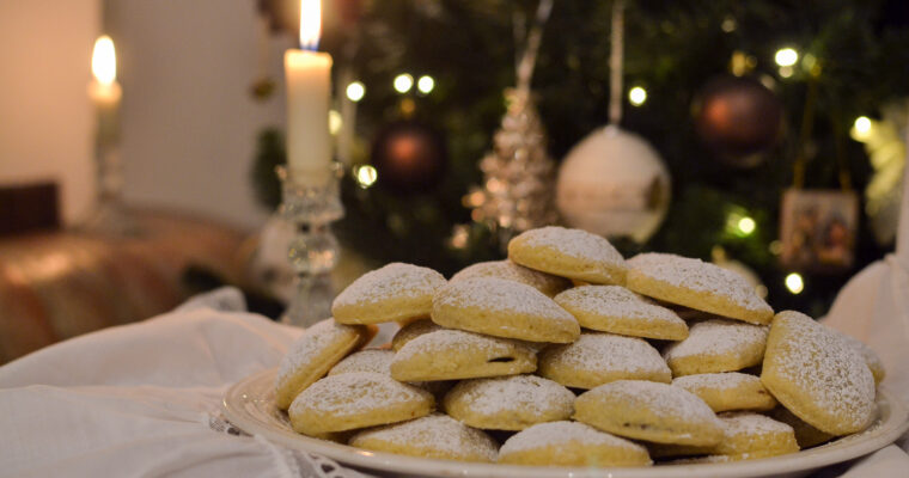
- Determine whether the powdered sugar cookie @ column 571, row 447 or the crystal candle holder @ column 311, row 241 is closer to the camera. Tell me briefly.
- The powdered sugar cookie, I think.
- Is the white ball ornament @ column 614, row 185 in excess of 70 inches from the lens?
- no
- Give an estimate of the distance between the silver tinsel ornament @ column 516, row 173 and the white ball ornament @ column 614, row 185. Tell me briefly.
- About 4.6 inches, straight-line.
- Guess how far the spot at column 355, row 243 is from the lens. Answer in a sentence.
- That's 43.6 inches.
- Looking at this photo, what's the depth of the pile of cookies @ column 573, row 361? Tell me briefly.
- Maybe 22.7 inches.
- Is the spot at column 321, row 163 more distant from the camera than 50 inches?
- no
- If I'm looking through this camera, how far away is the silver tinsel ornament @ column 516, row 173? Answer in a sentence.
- It's about 40.6 inches away.
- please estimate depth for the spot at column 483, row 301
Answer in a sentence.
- It's 22.6 inches away.
